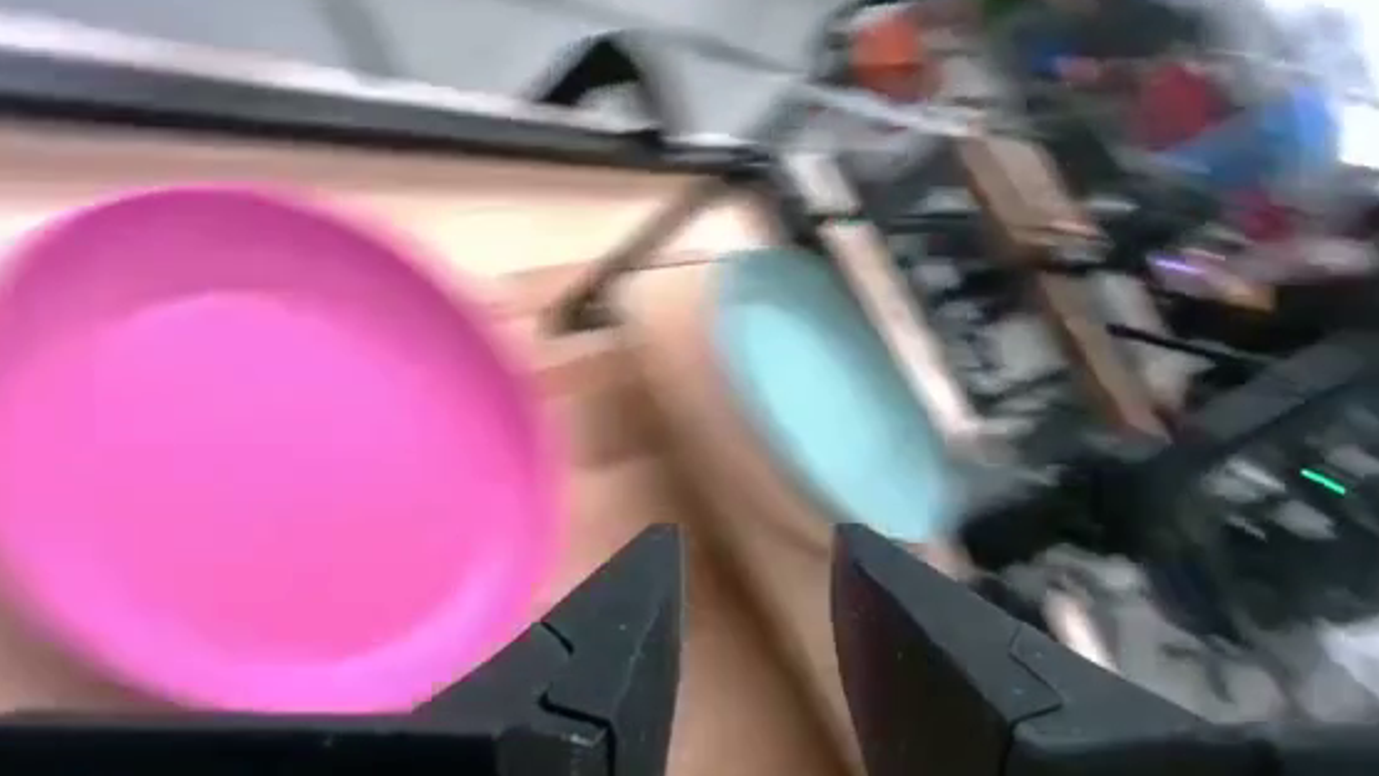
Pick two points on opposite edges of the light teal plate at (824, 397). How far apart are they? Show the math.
Real size ≈ 18.3 cm
Edges: (730, 255), (922, 539)
Apparent size = √((922 − 730)² + (539 − 255)²) = 343 px
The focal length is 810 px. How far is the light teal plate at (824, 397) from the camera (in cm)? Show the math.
Distance = focal length × real size / apparent size = 810 × 18.3 / 343 = 43.2 cm
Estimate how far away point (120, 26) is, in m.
1.34
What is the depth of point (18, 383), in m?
0.24
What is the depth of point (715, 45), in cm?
313.2
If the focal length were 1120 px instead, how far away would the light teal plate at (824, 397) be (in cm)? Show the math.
Distance = focal length × real size / apparent size = 1120 × 18.3 / 343 = 59.8 cm
